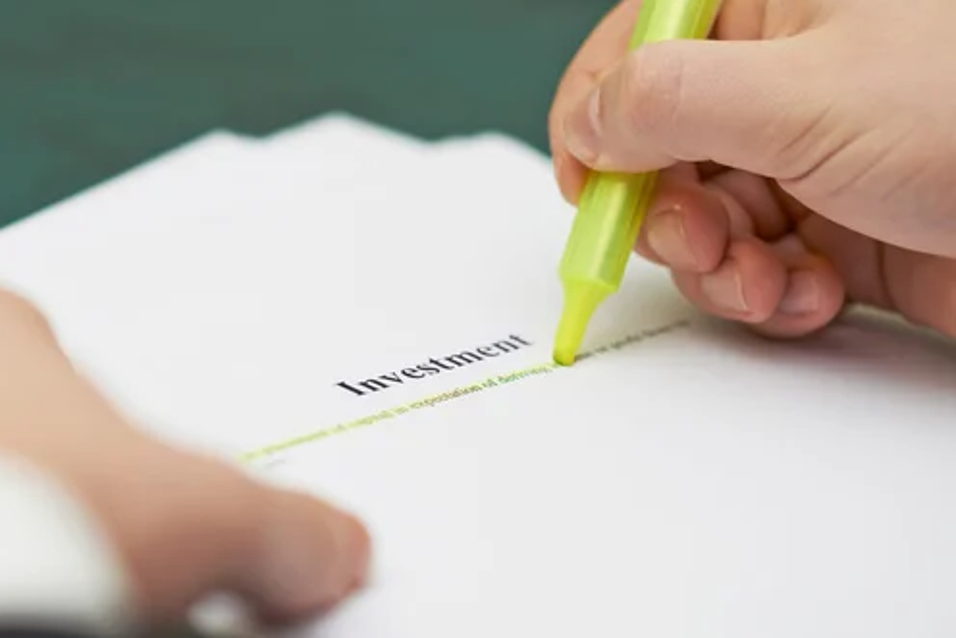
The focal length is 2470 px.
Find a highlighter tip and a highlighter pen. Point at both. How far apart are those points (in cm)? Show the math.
Highlighter tip: at (577, 320), depth ≈ 50.8 cm
Highlighter pen: at (660, 20), depth ≈ 51.3 cm
Gap in the image plane ≈ 6.5 cm
Depth gap = 51.3 − 50.8 = 0.5 cm
Total distance = √(gap in the image plane² + depth gap²) = √(6.5² + 0.5²) = 6.5 cm
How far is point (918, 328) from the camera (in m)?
0.541
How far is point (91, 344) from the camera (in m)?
0.490
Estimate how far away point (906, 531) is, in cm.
46.0
